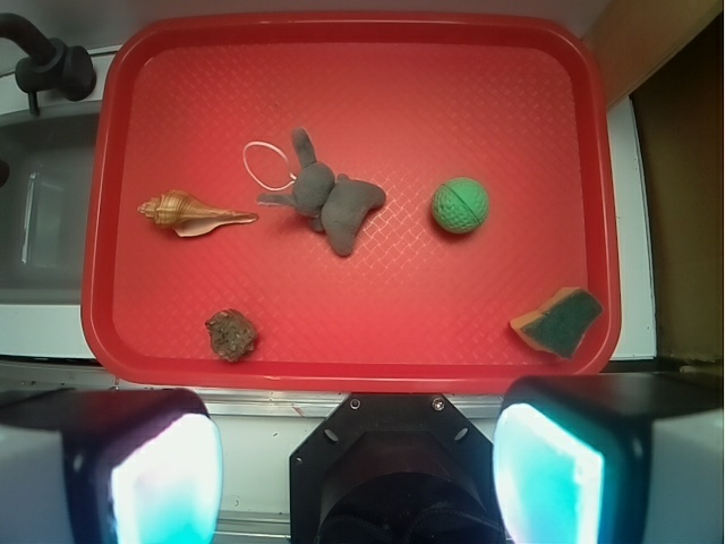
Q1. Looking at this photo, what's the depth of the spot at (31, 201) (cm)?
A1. 33.3 centimeters

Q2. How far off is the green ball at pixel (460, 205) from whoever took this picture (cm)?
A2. 28.8 centimeters

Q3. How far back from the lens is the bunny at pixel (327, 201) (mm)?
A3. 296 millimeters

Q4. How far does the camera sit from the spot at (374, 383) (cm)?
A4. 28.3 centimeters

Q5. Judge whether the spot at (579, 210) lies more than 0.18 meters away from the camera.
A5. yes

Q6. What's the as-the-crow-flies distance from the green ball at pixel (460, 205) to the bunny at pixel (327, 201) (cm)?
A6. 10.3 centimeters

